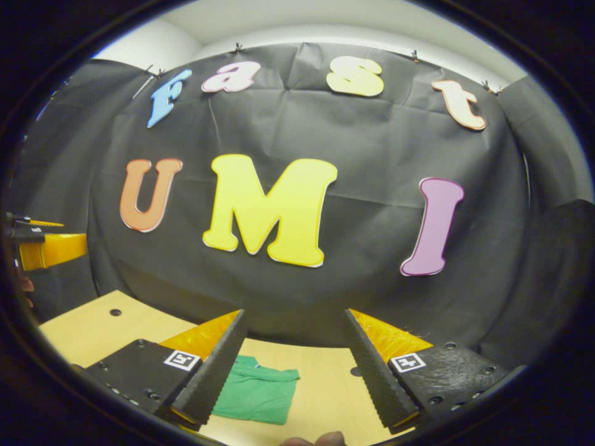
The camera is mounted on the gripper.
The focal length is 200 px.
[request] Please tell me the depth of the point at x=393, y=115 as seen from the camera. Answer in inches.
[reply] 18.5 in.
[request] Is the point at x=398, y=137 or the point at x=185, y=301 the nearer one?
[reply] The point at x=398, y=137.
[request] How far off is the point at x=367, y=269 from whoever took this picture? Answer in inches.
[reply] 18.7 in.
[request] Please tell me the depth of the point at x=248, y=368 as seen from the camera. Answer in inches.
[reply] 15.7 in.
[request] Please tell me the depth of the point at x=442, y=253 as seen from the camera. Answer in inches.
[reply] 17.7 in.
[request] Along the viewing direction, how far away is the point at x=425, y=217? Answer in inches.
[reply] 17.9 in.
